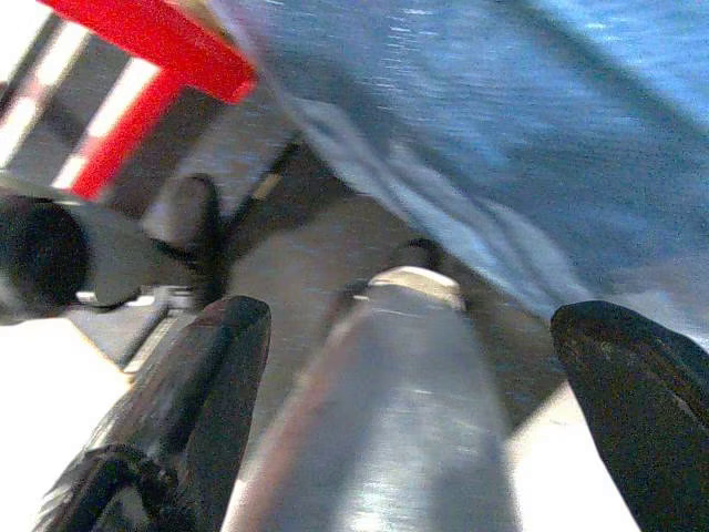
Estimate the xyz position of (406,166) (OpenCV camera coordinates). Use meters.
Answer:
(0.026, -0.047, 0.226)

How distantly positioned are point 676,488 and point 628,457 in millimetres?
11

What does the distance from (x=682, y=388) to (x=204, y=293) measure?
613 mm

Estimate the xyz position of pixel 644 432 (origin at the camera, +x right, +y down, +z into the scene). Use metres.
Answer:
(0.049, 0.029, 0.075)

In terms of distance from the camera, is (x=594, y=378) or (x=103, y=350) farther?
(x=103, y=350)

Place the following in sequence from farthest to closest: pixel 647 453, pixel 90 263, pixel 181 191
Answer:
pixel 181 191 > pixel 90 263 > pixel 647 453

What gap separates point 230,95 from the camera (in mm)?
596

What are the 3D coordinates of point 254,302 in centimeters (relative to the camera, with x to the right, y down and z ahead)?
(-2.1, 0.8, 9.2)

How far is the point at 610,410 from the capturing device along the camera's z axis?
0.277 ft

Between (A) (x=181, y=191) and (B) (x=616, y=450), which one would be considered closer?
(B) (x=616, y=450)

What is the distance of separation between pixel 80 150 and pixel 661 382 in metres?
0.72

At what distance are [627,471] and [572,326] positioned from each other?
0.03 meters

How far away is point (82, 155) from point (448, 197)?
59.8cm

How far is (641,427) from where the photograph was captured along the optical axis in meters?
0.07

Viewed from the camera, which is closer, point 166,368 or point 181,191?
point 166,368

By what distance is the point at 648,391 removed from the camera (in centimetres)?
7.1

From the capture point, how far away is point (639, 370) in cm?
7.2

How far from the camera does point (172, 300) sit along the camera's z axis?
2.028 feet

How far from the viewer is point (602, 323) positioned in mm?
83

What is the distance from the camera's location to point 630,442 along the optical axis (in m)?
0.08

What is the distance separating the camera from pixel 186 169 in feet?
2.06

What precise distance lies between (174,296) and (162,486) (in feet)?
1.97

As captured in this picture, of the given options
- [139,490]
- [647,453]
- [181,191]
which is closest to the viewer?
[139,490]
